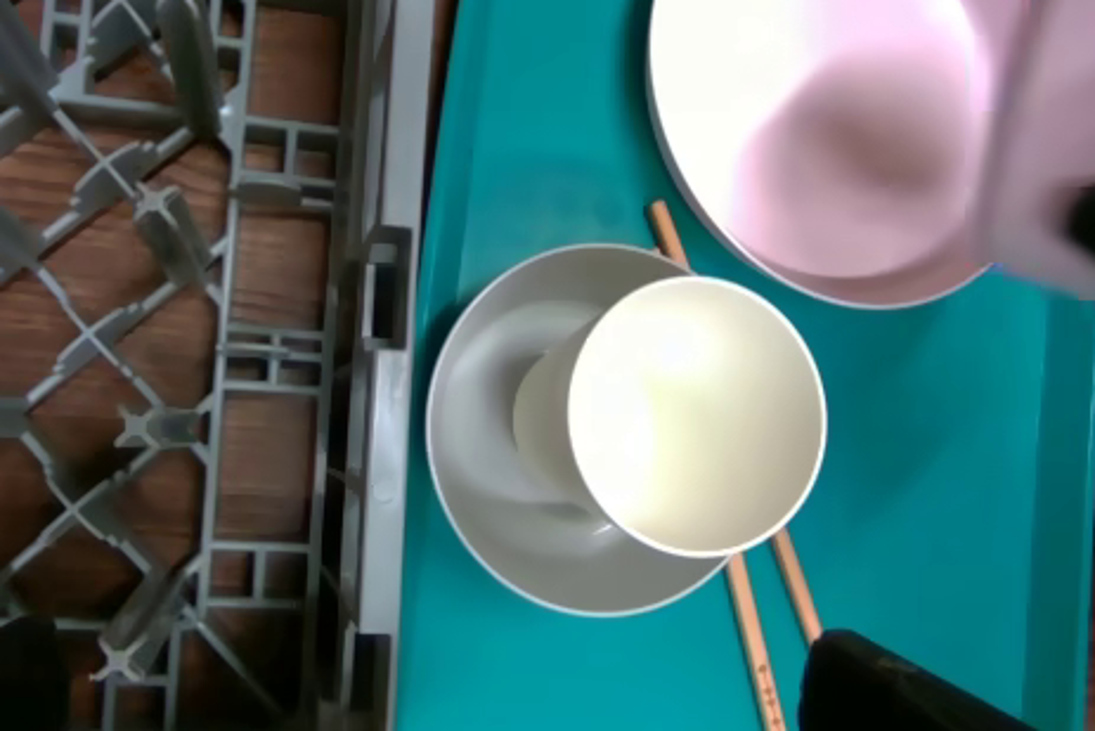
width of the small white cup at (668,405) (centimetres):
8.1
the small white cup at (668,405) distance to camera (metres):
0.216
